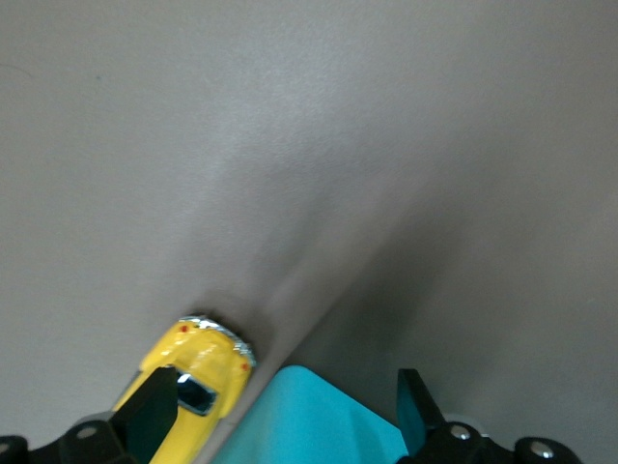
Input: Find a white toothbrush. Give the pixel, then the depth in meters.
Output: not found
Input: Work out how far the car at (198,381) is from point (283,228). [meters] No need to be exact. Digits only.
Output: 0.08
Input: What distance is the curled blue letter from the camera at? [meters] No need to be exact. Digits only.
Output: can't see any curled blue letter
